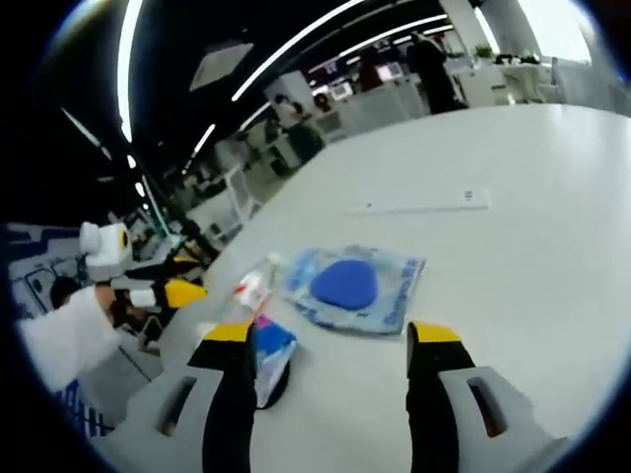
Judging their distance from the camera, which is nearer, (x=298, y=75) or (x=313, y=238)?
(x=313, y=238)

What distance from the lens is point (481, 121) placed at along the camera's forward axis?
44.0 cm

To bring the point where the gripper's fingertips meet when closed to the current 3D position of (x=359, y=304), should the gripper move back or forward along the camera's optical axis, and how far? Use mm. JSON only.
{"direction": "forward", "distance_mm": 108}

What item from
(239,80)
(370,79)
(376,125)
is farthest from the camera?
(239,80)

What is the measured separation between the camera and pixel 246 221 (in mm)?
1500

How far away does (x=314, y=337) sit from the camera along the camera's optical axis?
24.6cm

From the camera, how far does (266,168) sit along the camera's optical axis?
4563 mm

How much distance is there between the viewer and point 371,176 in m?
0.51

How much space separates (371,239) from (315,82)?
12.131ft

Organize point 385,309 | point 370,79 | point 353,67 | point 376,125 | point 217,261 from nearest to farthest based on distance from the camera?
point 385,309 < point 217,261 < point 376,125 < point 370,79 < point 353,67

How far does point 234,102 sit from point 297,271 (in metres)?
5.05

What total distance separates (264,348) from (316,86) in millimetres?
3838

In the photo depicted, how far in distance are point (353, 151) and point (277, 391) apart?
76.6cm

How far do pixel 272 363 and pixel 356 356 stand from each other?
0.09 meters

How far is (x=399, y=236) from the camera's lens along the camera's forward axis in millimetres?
305

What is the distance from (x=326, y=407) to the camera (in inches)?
6.38

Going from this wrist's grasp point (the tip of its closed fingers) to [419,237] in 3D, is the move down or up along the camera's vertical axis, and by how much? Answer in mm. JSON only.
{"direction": "up", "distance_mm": 45}

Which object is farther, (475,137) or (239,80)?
(239,80)

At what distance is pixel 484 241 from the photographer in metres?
0.21

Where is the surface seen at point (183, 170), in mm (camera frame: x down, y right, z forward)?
(-1501, -3560, 4202)

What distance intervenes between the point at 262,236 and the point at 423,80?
2.51m

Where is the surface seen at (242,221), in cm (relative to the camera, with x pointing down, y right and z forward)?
(-6.9, -60.4, 142.3)

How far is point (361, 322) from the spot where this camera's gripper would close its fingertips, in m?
0.10

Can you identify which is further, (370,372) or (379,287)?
(379,287)

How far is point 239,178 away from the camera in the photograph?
1465 millimetres

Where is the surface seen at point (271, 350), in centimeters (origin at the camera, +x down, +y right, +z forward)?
(14.9, -6.7, 22.3)

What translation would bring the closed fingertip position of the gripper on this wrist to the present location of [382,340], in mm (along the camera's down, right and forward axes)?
(64, 50, 71)
